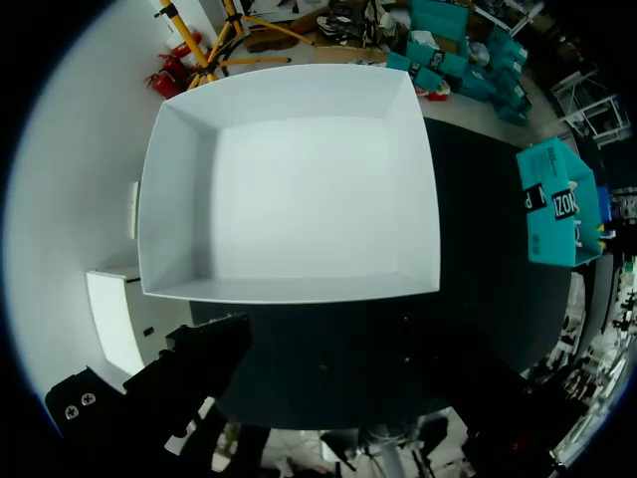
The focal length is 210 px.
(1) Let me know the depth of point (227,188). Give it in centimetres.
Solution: Roughly 34.2 centimeters
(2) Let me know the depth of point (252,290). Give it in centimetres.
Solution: Roughly 25.6 centimeters
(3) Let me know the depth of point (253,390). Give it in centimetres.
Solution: Roughly 34.9 centimeters
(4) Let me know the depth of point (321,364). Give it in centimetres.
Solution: Roughly 34.8 centimeters
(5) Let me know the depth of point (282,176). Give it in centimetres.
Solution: Roughly 34.2 centimeters
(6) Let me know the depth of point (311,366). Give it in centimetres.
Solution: Roughly 34.8 centimeters
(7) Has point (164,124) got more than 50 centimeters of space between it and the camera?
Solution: No
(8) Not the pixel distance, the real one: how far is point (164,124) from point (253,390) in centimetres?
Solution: Roughly 52.8 centimeters
